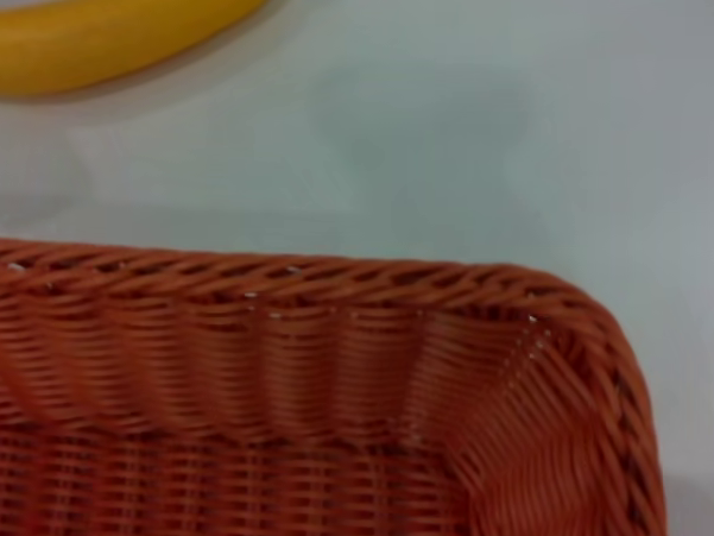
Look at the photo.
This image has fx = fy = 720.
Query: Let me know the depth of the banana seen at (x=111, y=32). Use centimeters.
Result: Roughly 29.1cm.
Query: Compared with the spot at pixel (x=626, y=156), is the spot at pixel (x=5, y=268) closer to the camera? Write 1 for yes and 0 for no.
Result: 1
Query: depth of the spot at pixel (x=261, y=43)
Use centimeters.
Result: Roughly 32.6cm.
